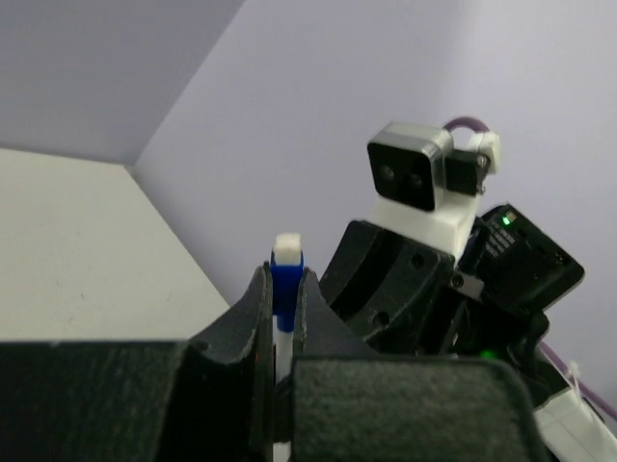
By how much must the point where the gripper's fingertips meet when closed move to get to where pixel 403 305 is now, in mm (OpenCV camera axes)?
(51, 16, 26)

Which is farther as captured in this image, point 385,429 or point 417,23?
point 417,23

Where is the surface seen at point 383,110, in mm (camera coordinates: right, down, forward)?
(135, -219, 669)

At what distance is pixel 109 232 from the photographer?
26.07 inches

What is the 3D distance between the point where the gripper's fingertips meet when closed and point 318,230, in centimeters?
58.2

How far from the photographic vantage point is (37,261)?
0.52 meters

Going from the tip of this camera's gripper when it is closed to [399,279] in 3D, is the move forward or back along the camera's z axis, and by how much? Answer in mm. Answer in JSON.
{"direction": "forward", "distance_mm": 31}

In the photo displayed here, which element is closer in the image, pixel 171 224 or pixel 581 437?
pixel 581 437

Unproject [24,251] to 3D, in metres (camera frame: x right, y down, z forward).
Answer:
(-0.394, 0.025, 0.520)

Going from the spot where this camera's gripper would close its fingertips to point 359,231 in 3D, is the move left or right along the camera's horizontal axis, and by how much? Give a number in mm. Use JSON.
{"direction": "right", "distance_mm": 34}

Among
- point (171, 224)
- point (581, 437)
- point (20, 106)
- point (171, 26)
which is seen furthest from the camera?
point (171, 224)

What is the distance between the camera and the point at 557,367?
0.896 ft

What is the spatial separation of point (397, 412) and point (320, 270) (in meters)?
0.70

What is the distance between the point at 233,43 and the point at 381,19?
0.31 meters

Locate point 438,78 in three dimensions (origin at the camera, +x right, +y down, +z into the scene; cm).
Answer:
(22.0, -26.1, 62.9)

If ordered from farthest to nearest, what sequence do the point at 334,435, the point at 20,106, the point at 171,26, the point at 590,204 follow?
the point at 171,26
the point at 20,106
the point at 590,204
the point at 334,435

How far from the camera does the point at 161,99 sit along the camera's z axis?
82.0cm

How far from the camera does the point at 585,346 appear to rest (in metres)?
0.57

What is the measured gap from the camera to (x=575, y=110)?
555 millimetres

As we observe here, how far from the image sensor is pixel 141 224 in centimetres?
73.9

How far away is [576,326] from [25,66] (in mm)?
948

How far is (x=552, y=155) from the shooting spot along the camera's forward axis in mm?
571

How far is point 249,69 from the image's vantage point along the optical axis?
77.4 centimetres

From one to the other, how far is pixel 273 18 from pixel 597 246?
698 millimetres

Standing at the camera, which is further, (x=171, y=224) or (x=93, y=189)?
(x=171, y=224)

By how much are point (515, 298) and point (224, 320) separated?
206 millimetres

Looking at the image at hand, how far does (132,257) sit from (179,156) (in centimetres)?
29.6
